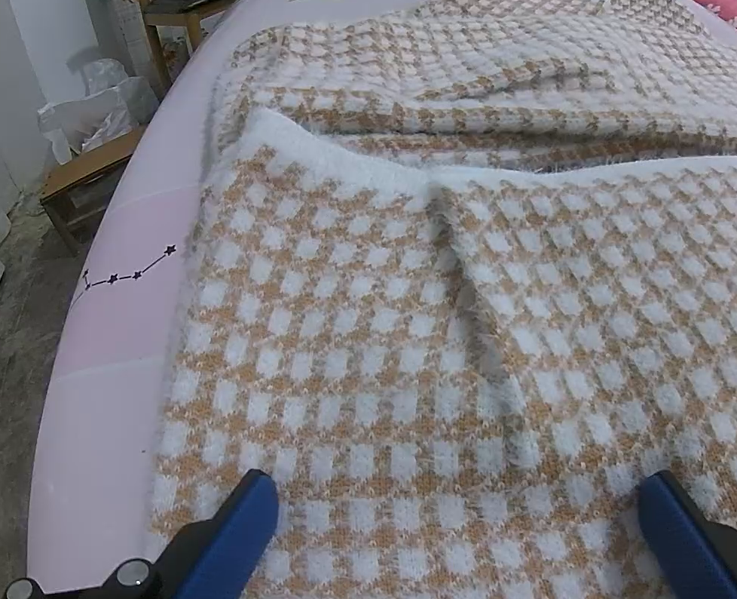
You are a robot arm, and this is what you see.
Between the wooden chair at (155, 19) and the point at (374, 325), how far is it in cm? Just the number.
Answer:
119.7
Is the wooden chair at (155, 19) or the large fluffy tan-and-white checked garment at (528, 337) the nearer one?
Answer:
large fluffy tan-and-white checked garment
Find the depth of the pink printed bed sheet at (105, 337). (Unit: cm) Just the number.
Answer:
16.5
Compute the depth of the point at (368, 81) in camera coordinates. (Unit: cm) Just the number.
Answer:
20.3
